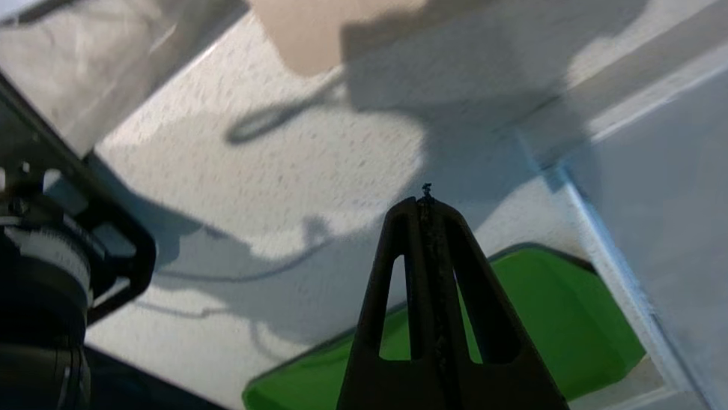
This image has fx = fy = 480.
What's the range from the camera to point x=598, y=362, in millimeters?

543 mm

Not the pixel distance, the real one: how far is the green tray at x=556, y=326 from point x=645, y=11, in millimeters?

326 mm

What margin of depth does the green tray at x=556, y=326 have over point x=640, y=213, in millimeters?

247 mm

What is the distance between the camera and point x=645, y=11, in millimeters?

303 mm

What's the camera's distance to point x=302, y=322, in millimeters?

478 mm

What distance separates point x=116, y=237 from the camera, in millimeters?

364 mm

